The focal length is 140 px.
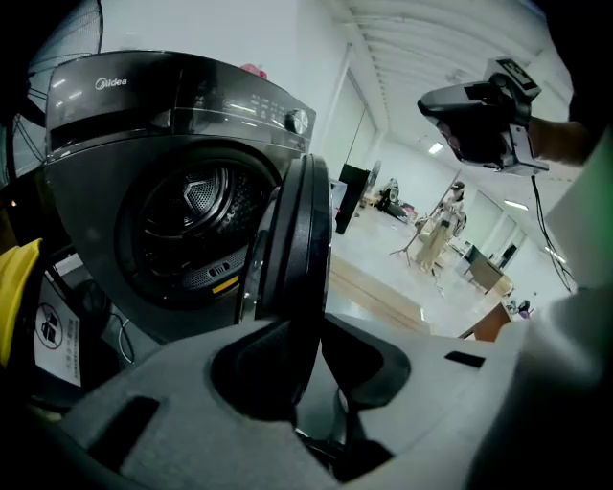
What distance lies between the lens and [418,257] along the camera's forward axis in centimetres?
229.6

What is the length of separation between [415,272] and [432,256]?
57.2cm

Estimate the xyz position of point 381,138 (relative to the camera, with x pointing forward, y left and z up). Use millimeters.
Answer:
(3997, -2608, 3680)

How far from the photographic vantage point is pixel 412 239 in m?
2.048

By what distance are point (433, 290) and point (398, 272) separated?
2.123ft

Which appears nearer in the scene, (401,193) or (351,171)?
(351,171)

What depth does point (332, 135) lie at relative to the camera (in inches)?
84.71

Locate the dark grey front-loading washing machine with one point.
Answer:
[144,173]

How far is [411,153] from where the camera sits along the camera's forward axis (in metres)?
3.957

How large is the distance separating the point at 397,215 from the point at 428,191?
149.6 cm

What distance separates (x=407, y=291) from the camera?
1.544 meters

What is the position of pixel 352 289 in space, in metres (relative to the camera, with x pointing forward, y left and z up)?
(1.330, -0.454, -0.434)

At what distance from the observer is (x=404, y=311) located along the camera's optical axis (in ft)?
4.018

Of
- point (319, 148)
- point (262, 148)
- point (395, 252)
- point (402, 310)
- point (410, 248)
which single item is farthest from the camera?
point (410, 248)

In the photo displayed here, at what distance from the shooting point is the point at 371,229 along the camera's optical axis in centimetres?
291.3

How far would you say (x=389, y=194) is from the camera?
4199mm

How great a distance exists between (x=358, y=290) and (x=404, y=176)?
16.899 ft

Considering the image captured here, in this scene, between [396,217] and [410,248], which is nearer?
[410,248]
